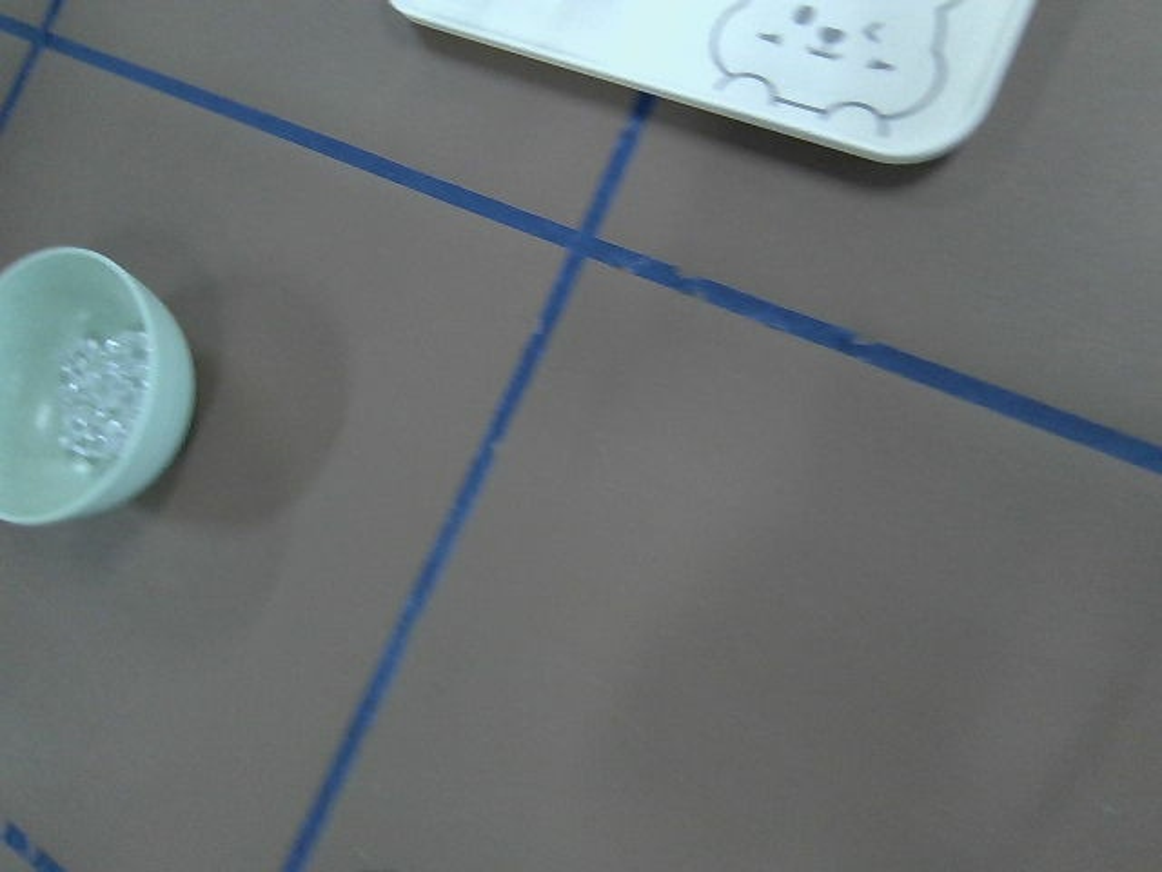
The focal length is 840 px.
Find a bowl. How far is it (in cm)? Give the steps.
Position in the image: (95, 355)
Opposite edges: (97, 253), (97, 511)
Apparent size = 511 - 253 = 258 px
Physical size ≈ 12.7 cm
Depth = focal length · physical size / apparent size = 840 · 12.7 / 258 = 41.3 cm
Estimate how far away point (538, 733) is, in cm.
36.1
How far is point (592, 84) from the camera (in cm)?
40.9
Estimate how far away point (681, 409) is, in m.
0.37
